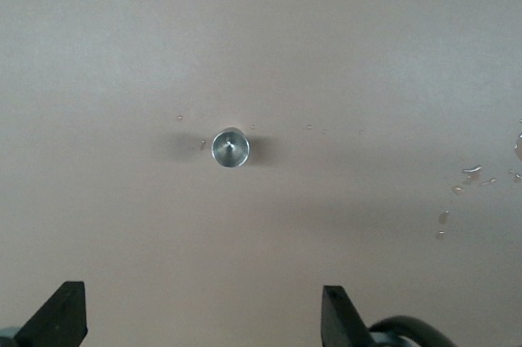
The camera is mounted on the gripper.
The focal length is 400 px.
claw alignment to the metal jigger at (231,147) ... right: 1.3cm / up: 3.8cm
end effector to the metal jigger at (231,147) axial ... 36.9cm
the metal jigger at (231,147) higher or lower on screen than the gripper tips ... higher
